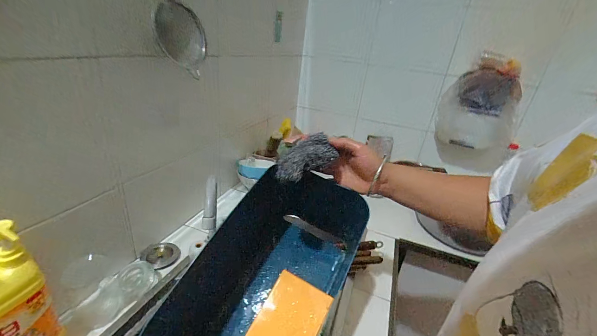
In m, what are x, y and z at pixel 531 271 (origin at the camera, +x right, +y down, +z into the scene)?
(0.178, 0.080, 0.206)

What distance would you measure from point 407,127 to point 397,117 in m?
0.061

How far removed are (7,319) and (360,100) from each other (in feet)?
4.087

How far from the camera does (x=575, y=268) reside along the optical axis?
178 millimetres

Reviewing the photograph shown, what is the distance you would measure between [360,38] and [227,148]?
2.098 ft

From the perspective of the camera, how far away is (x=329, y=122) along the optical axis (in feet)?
5.220

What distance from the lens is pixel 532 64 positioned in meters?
0.946

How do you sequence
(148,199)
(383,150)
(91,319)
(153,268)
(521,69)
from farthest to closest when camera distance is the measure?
(383,150) > (521,69) > (148,199) > (153,268) > (91,319)

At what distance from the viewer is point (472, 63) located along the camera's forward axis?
3.638ft

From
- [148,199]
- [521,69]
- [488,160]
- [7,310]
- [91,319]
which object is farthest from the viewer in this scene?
[488,160]

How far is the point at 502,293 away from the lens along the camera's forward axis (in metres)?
0.220

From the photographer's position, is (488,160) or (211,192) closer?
(211,192)

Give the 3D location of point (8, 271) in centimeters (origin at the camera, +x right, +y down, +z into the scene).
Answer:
(-39.5, 14.0, 36.8)

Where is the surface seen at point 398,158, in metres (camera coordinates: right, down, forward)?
(0.463, -0.044, 1.249)

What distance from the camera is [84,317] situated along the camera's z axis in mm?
494

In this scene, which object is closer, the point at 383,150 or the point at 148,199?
the point at 148,199

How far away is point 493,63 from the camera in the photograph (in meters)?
0.961

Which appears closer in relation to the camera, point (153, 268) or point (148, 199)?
point (153, 268)

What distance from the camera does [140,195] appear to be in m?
0.845

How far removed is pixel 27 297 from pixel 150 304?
21.2 centimetres

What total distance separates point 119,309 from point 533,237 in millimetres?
665

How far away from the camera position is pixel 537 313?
0.612ft

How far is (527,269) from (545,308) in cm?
3.4
